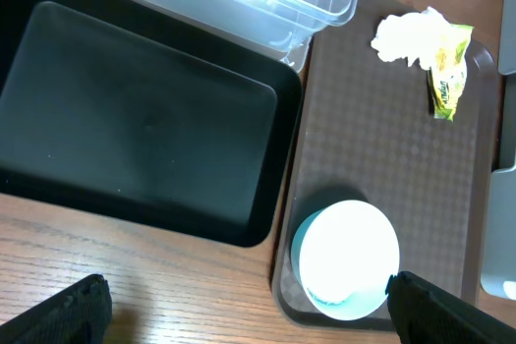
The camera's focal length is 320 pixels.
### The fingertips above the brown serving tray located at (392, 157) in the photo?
No.

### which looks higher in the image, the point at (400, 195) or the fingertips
The point at (400, 195).

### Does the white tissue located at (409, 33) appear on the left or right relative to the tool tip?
Right.

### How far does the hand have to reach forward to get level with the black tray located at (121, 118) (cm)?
22.7 cm.

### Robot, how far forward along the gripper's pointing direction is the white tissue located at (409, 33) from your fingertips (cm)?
35.9 cm.

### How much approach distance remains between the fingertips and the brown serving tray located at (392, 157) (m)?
0.304 m.

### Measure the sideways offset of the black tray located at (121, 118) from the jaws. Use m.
0.120 m left.

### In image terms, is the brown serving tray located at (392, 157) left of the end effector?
No.

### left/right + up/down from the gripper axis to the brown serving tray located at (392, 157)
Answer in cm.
18.5 cm right and 8.4 cm down.

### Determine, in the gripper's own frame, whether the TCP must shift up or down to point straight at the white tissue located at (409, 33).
Up.

